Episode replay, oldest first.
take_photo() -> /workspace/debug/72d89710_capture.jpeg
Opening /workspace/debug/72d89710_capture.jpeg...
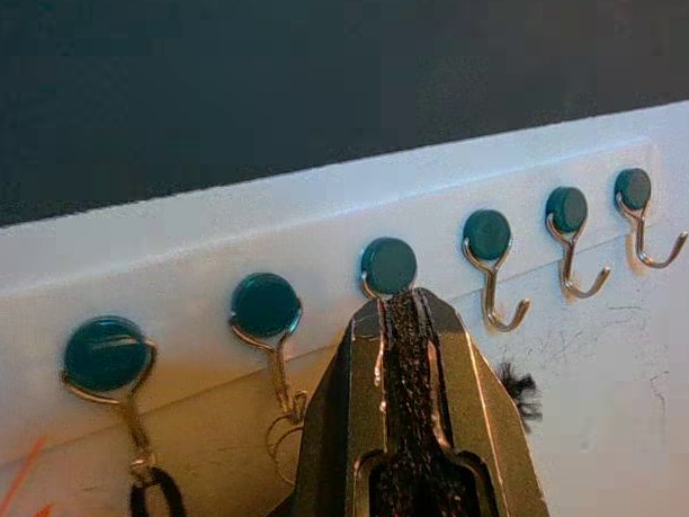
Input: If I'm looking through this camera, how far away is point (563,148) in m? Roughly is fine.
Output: 0.18
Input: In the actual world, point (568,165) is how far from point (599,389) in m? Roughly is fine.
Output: 0.10
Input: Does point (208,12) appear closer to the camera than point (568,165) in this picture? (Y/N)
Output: Y.
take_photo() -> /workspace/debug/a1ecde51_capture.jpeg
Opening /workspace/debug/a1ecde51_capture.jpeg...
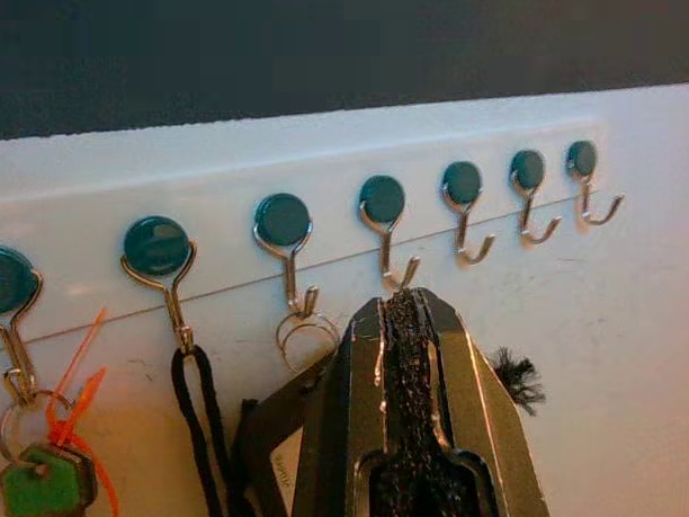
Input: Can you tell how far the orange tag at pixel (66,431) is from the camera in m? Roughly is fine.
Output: 0.13
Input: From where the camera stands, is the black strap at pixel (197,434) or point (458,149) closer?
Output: black strap at pixel (197,434)
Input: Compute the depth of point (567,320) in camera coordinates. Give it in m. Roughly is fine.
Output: 0.25
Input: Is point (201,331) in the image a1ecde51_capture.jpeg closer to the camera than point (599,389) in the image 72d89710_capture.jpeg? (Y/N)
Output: Y.
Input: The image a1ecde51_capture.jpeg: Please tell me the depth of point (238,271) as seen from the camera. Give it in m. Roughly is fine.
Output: 0.15
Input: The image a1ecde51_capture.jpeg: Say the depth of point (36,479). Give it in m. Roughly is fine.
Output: 0.13
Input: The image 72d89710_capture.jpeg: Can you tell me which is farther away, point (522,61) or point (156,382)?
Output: point (522,61)
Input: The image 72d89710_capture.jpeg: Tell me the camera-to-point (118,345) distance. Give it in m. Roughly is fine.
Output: 0.11
